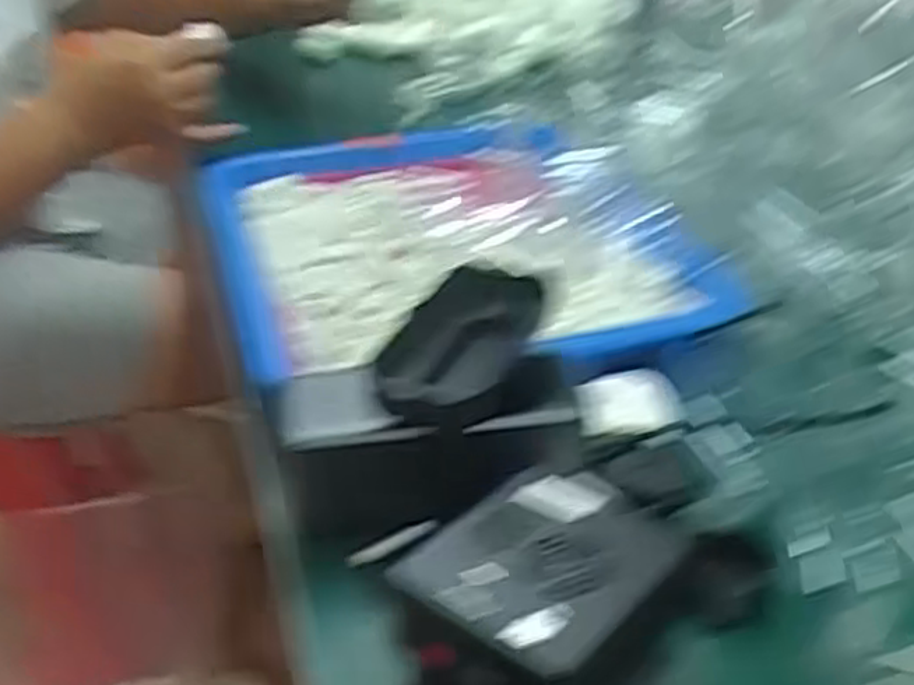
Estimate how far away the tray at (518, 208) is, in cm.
61.0
